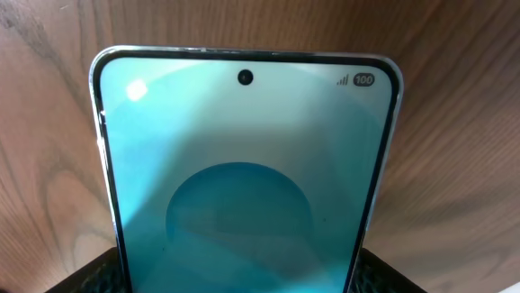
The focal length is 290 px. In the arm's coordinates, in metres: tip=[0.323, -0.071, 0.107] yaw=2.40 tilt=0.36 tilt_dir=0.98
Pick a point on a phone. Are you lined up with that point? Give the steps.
Phone: pixel (245, 133)
Going straight down, the gripper lands at: (231, 266)
Offset right in the picture: about 0.003 m
Offset up in the picture: about 0.047 m
Picture right, in the arm's axes = (cos(yaw), sin(yaw)) = (cos(2.40), sin(2.40)) = (-0.737, 0.675)
Picture up, in the arm's axes = (-sin(yaw), cos(yaw)) = (-0.675, -0.737)
Move = offset right * picture right + offset up * picture up = 0.003 * (-0.737, 0.675) + 0.047 * (-0.675, -0.737) = (-0.034, -0.033) m
Goal = tip + move = (0.323, -0.071) + (-0.034, -0.033) = (0.289, -0.104) m
Distance to move = sqrt((-0.034)^2 + (-0.033)^2) = 0.047 m
Lined up (within 0.02 m)? 0.047 >= 0.02, so no
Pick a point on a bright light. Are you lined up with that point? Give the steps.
Bright light: pixel (137, 89)
Going straight down, the gripper lands at: (231, 266)
Offset right in the picture: about -0.020 m
Offset up in the picture: about 0.056 m
Picture right, in the arm's axes = (cos(yaw), sin(yaw)) = (cos(2.40), sin(2.40)) = (-0.737, 0.675)
Picture up, in the arm's axes = (-sin(yaw), cos(yaw)) = (-0.675, -0.737)
Move = offset right * picture right + offset up * picture up = -0.020 * (-0.737, 0.675) + 0.056 * (-0.675, -0.737) = (-0.023, -0.055) m
Goal = tip + move = (0.323, -0.071) + (-0.023, -0.055) = (0.300, -0.126) m
Distance to move = sqrt((-0.023)^2 + (-0.055)^2) = 0.060 m
Lined up (within 0.02 m)? 0.060 >= 0.02, so no
